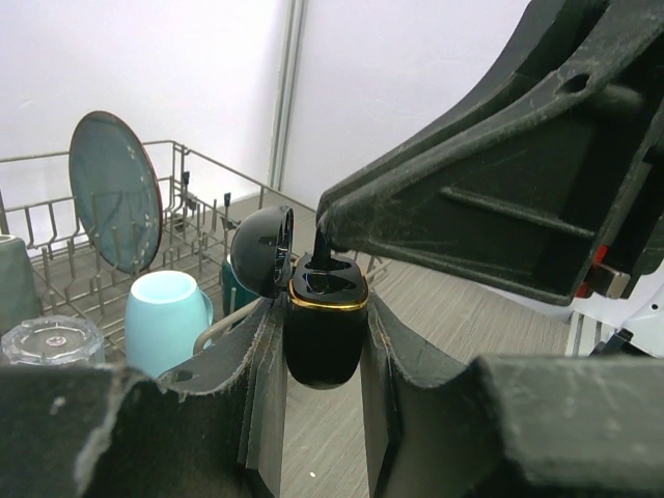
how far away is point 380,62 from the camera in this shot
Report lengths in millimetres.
796 mm.
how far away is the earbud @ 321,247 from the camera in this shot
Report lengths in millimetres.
130 mm.
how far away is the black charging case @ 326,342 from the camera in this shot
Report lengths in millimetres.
112 mm.
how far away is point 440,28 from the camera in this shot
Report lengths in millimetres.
716 mm.
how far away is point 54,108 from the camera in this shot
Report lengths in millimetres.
568 mm.
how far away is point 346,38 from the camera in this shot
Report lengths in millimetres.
821 mm.
